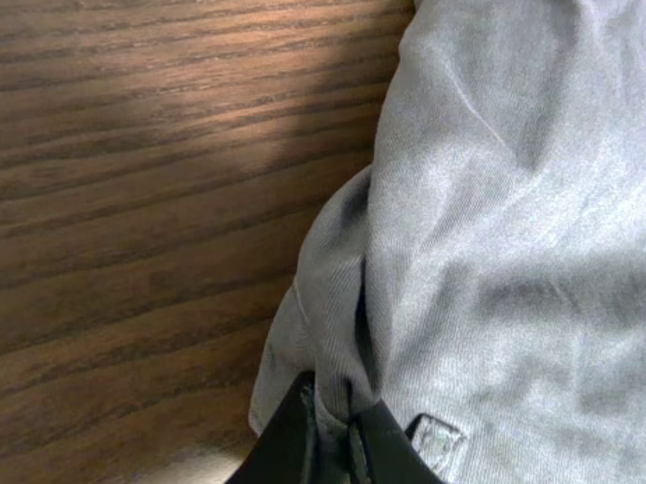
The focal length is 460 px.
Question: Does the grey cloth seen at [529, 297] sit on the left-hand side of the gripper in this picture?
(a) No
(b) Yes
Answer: (a)

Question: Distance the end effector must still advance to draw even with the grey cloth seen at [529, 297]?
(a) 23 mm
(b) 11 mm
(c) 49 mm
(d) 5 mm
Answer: (c)

